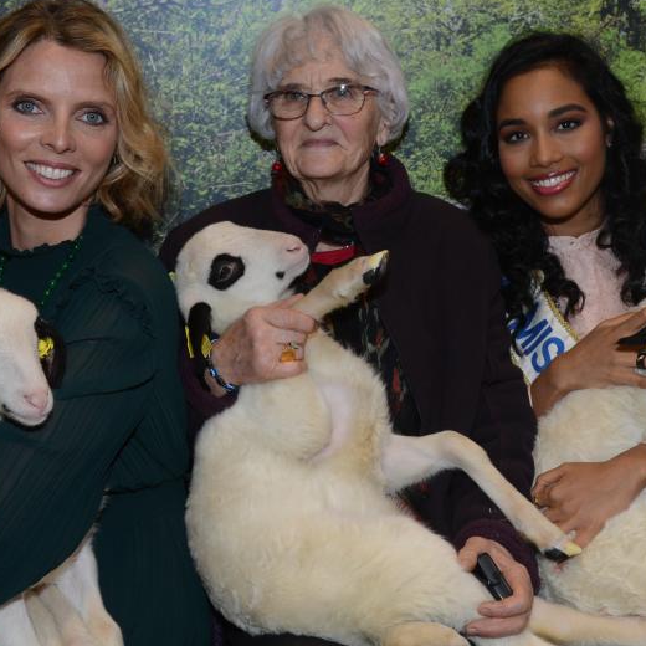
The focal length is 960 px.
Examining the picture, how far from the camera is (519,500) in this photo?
2.64 meters

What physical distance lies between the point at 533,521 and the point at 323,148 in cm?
142

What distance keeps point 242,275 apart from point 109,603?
104cm

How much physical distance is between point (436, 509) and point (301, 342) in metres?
0.78

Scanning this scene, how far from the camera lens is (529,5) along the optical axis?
13.1ft

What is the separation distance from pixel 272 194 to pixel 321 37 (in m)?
0.56

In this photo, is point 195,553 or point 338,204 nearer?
point 195,553

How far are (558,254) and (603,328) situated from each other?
47 cm

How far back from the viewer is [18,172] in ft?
9.52

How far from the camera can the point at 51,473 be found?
2.42 meters

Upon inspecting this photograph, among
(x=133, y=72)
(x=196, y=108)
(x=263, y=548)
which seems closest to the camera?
(x=263, y=548)

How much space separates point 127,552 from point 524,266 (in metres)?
1.67

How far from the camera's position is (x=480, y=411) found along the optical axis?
10.4 ft

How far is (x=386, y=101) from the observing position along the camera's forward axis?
341 cm

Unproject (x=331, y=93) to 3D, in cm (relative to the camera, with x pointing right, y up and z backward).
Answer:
(3, 78, -327)

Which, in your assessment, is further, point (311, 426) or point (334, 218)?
point (334, 218)

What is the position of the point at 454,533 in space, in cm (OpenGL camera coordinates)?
(41, -65, -297)

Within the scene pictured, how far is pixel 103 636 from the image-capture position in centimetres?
258

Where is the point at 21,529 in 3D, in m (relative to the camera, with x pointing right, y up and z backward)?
(-0.75, -0.51, -2.38)

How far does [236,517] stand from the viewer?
2.58m

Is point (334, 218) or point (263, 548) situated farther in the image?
point (334, 218)

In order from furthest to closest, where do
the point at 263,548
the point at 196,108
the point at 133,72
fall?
the point at 196,108
the point at 133,72
the point at 263,548

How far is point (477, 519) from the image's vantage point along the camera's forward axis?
9.12 ft
